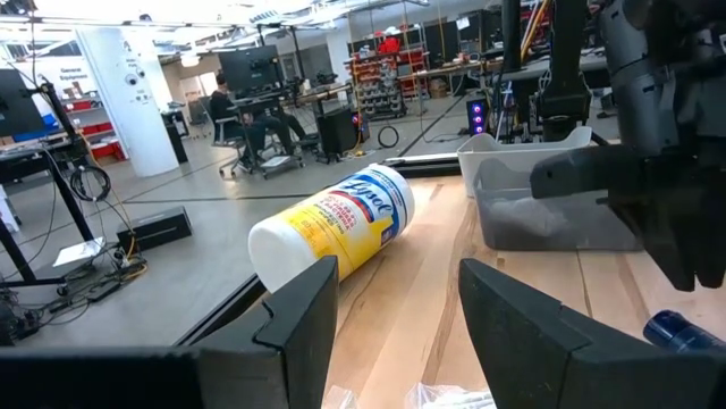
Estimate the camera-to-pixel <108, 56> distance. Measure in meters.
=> 4.22 meters
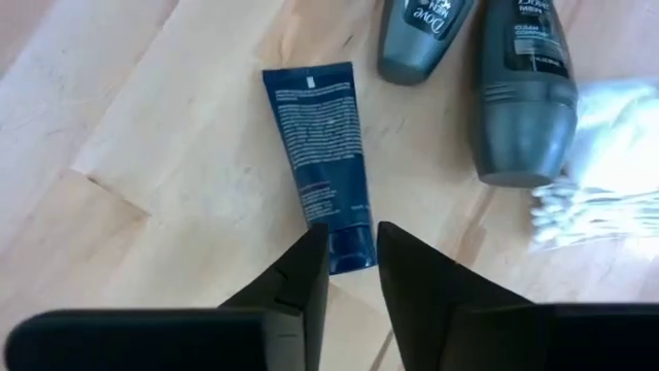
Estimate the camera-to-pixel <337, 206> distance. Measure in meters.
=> 0.15 meters
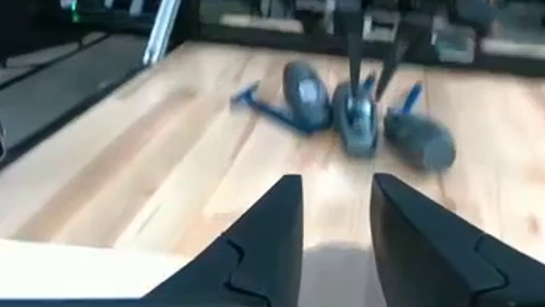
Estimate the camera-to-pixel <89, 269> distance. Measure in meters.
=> 0.21 meters
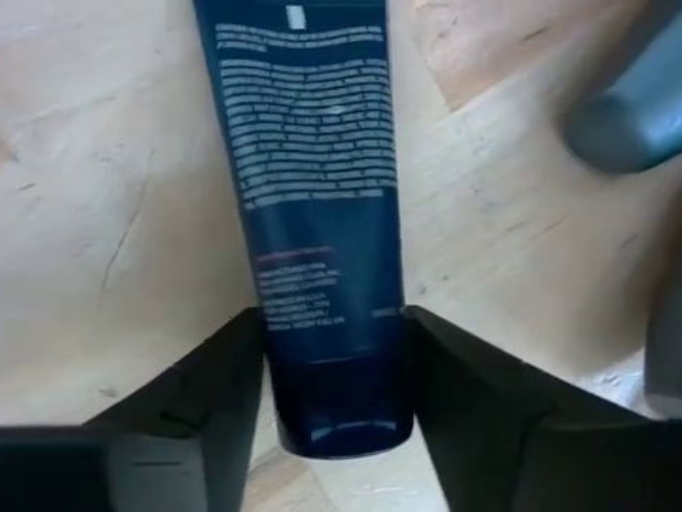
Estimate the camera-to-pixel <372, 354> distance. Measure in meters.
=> 0.09 meters
